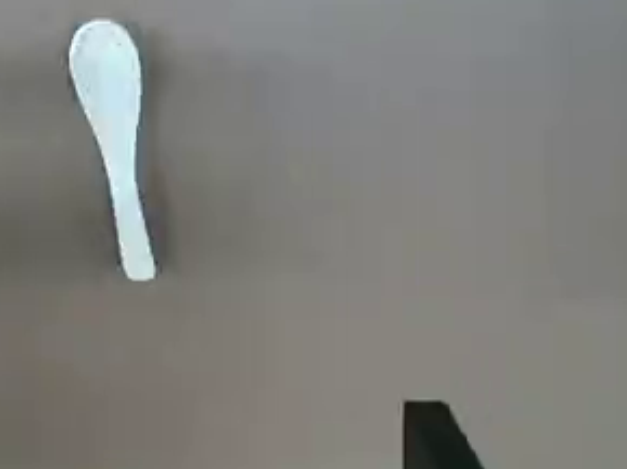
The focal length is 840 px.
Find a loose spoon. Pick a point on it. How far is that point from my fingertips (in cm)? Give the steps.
Where the fingertips would meet: pixel (164, 409), depth ≈ 15.6 cm
Loose spoon: pixel (111, 137), depth ≈ 44.4 cm
Ahead = object depth - fingertip depth = 44.4 - 15.6 = 28.8 cm
Right of the fingertips ≈ -4.4 cm
Down from the fingertips ≈ -4.3 cm
Distance = √(ahead² + right² + down²) = √(28.8² + (-4.4)² + (-4.3)²) = 29.4 cm
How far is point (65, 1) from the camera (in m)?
0.444
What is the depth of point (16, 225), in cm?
46.6
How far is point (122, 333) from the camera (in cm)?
47.6
